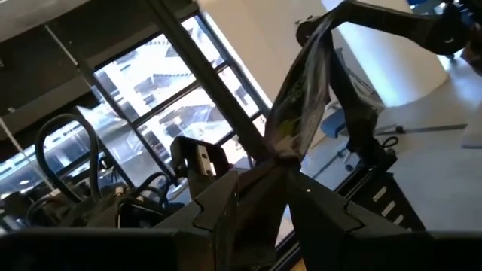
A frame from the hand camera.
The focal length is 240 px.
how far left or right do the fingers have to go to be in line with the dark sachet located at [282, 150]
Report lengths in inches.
0.5 inches right
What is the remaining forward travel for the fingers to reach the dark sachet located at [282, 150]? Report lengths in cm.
3.6 centimeters
